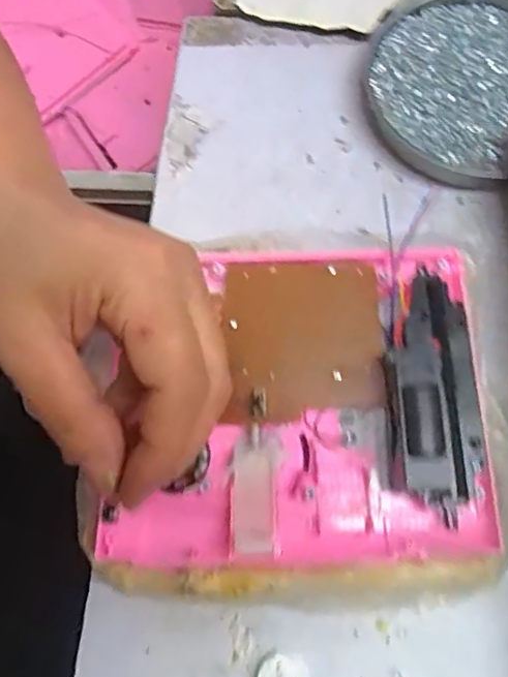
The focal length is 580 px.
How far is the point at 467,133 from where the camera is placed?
0.325 metres

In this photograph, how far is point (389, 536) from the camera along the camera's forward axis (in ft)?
0.842

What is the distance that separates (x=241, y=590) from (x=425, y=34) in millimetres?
324

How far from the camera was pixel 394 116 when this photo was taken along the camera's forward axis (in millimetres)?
331

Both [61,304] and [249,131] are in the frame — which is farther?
[249,131]

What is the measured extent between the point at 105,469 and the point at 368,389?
0.398 ft

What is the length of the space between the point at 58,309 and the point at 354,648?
196 millimetres

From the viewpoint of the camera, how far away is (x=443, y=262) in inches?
10.75

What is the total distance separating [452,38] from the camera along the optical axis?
33.6 centimetres

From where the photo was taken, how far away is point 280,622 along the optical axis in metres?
0.280

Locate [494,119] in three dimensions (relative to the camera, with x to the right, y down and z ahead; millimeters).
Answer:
(146, -134, 327)

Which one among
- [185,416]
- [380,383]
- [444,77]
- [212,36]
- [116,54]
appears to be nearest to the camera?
[185,416]

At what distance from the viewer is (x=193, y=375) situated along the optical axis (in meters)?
0.192

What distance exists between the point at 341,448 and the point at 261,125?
0.662 feet

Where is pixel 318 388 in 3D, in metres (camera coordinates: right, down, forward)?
(0.030, 0.021, 0.270)

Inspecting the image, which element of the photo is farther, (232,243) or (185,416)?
(232,243)

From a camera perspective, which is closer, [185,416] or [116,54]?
[185,416]

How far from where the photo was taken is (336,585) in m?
0.248

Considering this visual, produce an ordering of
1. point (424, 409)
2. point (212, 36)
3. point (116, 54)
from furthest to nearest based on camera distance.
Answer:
point (116, 54)
point (212, 36)
point (424, 409)

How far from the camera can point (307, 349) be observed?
27.2 cm

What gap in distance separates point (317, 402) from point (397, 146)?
0.165 meters

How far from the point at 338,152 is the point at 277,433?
0.175 meters

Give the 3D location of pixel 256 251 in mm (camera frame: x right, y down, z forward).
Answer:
(1, -44, 281)
